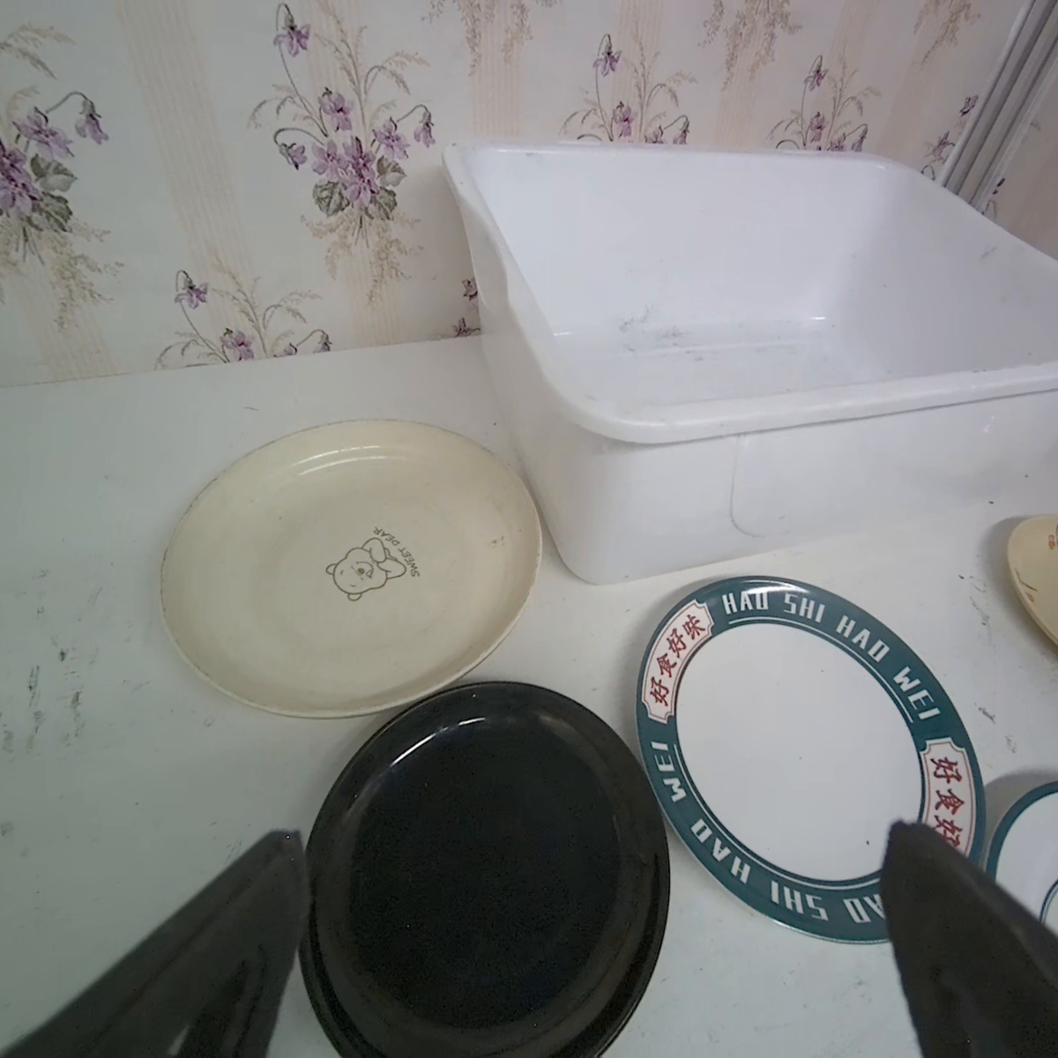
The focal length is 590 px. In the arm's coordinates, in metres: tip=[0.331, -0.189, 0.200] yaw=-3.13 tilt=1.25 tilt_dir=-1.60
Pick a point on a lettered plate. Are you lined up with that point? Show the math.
Lettered plate: pixel (800, 729)
Spot straight below the gripper: (536, 1031)
Offset right in the picture ≈ 0.136 m
Offset up in the picture ≈ 0.122 m
Picture right, in the arm's axes = (cos(yaw), sin(yaw)) = (cos(-3.13), sin(-3.13)) = (-1.000, -0.012)
Picture up, in the arm's axes = (-sin(yaw), cos(yaw)) = (0.012, -1.000)
Move = offset right * picture right + offset up * picture up = 0.136 * (-1.000, -0.012) + 0.122 * (0.012, -1.000) = (-0.135, -0.124) m
Goal = tip + move = (0.331, -0.189) + (-0.135, -0.124) = (0.196, -0.313) m
Distance to move = sqrt((-0.135)^2 + (-0.124)^2) = 0.183 m
Lined up (within 0.02 m)? 0.183 >= 0.02, so no
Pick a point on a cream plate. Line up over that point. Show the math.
Cream plate: pixel (354, 553)
Spot straight below the gripper: (536, 1031)
Offset right in the picture ≈ -0.123 m
Offset up in the picture ≈ 0.210 m
Picture right, in the arm's axes = (cos(yaw), sin(yaw)) = (cos(-3.13), sin(-3.13)) = (-1.000, -0.012)
Picture up, in the arm's axes = (-sin(yaw), cos(yaw)) = (0.012, -1.000)
Move = offset right * picture right + offset up * picture up = -0.123 * (-1.000, -0.012) + 0.210 * (0.012, -1.000) = (0.126, -0.209) m
Goal = tip + move = (0.331, -0.189) + (0.126, -0.209) = (0.457, -0.398) m
Distance to move = sqrt(0.126^2 + (-0.209)^2) = 0.244 m
Lined up before the move (within 0.02 m)? 0.244 >= 0.02, so no
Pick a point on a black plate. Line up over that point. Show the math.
Black plate: pixel (489, 843)
Spot straight below the gripper: (536, 1031)
Offset right in the picture ≈ -0.024 m
Offset up in the picture ≈ 0.063 m
Picture right, in the arm's axes = (cos(yaw), sin(yaw)) = (cos(-3.13), sin(-3.13)) = (-1.000, -0.012)
Picture up, in the arm's axes = (-sin(yaw), cos(yaw)) = (0.012, -1.000)
Move = offset right * picture right + offset up * picture up = -0.024 * (-1.000, -0.012) + 0.063 * (0.012, -1.000) = (0.025, -0.063) m
Goal = tip + move = (0.331, -0.189) + (0.025, -0.063) = (0.356, -0.252) m
Distance to move = sqrt(0.025^2 + (-0.063)^2) = 0.068 m
Lined up before the move (within 0.02 m)? 0.068 >= 0.02, so no
